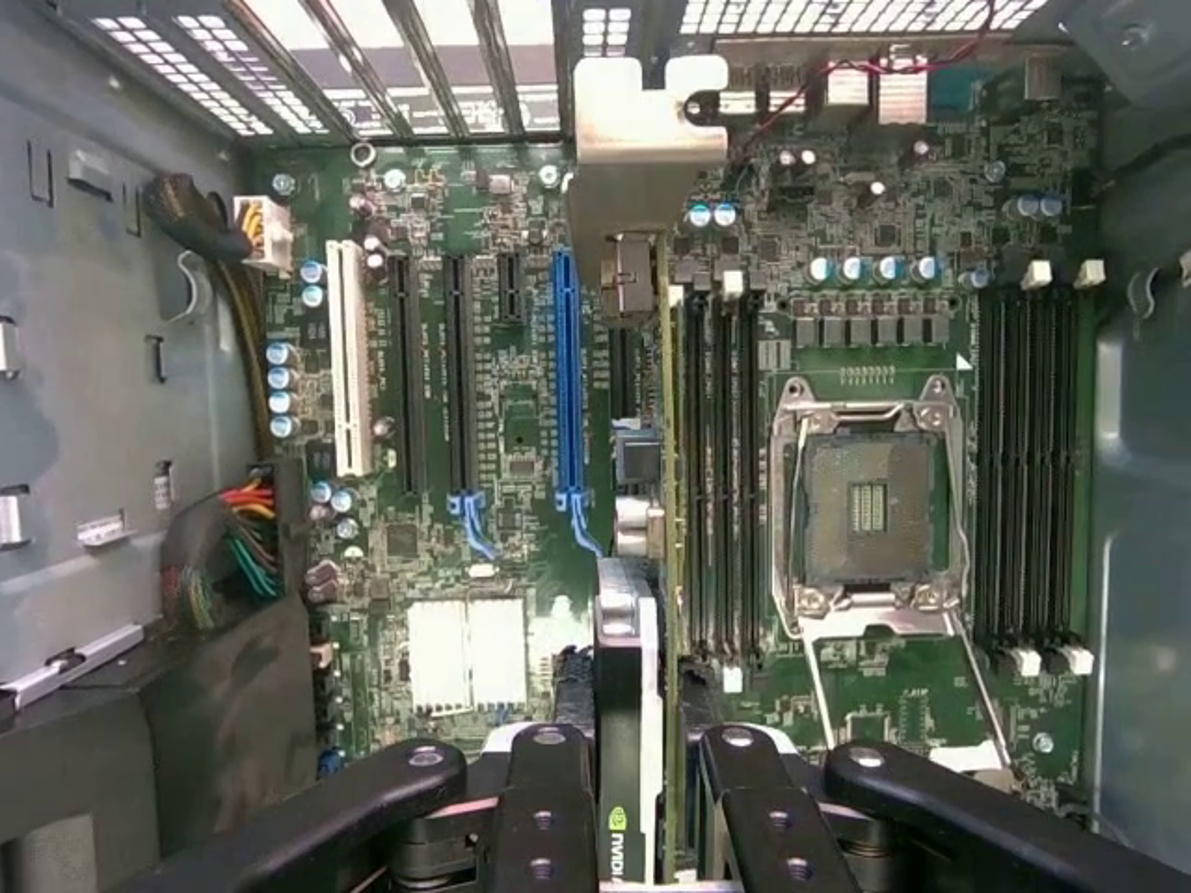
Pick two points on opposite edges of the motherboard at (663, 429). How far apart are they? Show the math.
Actual size ≈ 31.4 cm
Edges: (276, 422), (1086, 438)
Size in the image = √((1086 - 276)² + (438 - 422)²) = 810 px
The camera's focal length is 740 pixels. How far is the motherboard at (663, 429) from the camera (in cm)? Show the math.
Depth = focal length · actual size / size in the image = 740 · 31.4 / 810 = 28.7 cm
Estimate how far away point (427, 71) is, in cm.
21.6
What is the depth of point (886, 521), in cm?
28.6
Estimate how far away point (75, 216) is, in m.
0.187
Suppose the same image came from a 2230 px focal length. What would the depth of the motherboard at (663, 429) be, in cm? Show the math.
Depth = focal length · actual size / size in the image = 2230 · 31.4 / 810 = 86.4 cm
